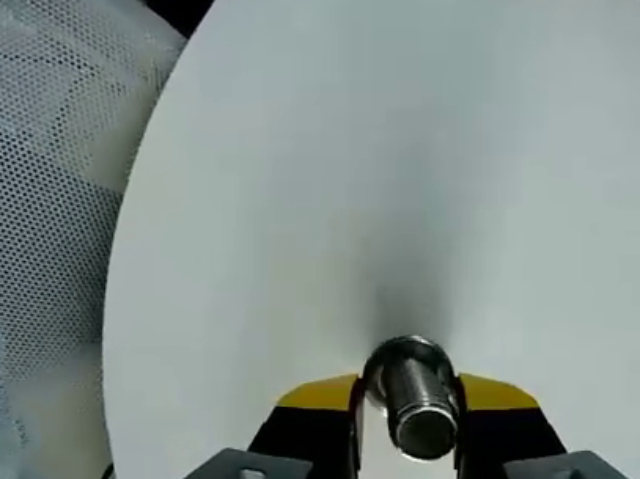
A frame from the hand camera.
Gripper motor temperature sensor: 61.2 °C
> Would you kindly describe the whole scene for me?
The view looks down on a plain white surface with a rounded edge, and a soft shadow falls across it. At the bottom, two black and yellow gripper fingers hold a shiny metal cylinder with a wider rim at one end. Grey perforated or mesh-like material is visible beyond the edge on the left.
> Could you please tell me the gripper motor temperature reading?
61.2 °C
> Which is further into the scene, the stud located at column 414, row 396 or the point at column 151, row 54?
point at column 151, row 54
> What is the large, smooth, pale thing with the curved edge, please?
A white tabletop
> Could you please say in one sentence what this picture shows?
A gripper with black and yellow fingers holds a small metal cylindrical part above a white surface with a curved edge.
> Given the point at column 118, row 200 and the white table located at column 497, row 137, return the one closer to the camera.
white table located at column 497, row 137
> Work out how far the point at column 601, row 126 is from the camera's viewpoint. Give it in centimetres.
13.2
